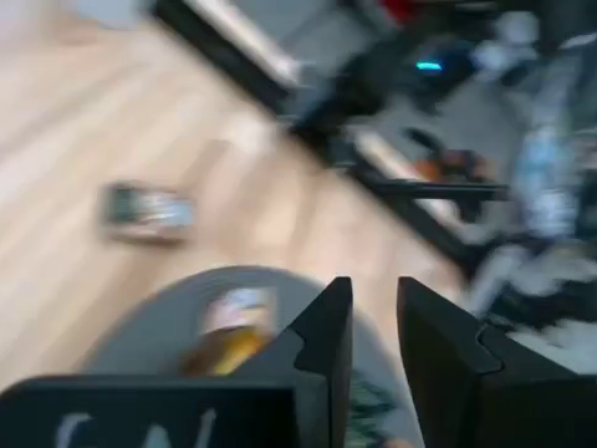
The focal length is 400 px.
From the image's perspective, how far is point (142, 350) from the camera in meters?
0.31

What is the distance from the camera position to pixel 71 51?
0.43 meters

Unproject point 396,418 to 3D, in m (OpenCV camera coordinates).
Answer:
(0.107, 0.213, 0.428)

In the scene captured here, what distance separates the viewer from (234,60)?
583 millimetres

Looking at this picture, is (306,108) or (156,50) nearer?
(156,50)

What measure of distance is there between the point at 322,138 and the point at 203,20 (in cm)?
23.5

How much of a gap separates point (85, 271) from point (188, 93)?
0.892 feet

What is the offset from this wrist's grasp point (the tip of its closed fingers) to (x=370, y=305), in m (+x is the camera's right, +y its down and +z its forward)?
(0.071, 0.084, 0.400)

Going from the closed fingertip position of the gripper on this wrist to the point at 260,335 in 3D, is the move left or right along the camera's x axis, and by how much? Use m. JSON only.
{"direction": "left", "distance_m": 0.047}

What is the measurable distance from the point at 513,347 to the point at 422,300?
2.4cm

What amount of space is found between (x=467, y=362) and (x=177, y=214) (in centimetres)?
35.7

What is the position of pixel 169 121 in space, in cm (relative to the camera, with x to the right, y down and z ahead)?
(-14.1, -11.4, 46.2)

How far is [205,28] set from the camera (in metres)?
0.58

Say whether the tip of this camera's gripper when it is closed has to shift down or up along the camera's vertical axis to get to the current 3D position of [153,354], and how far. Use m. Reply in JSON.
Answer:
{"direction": "down", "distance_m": 0.079}

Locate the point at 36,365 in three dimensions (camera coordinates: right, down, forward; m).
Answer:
(-0.166, 0.090, 0.272)

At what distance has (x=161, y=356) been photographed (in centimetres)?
31.8

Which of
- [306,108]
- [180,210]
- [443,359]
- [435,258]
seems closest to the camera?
[443,359]

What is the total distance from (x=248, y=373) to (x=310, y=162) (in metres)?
0.55

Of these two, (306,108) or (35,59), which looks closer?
(35,59)

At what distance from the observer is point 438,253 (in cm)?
70.3

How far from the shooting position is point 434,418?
74 mm

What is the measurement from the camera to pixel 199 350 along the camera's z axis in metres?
0.30

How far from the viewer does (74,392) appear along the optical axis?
37 mm

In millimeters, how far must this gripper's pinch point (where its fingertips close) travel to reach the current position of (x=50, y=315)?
267

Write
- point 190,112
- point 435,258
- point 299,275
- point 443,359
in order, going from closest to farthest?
point 443,359
point 299,275
point 190,112
point 435,258

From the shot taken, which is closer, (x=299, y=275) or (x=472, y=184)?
(x=299, y=275)

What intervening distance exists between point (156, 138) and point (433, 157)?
6.370ft
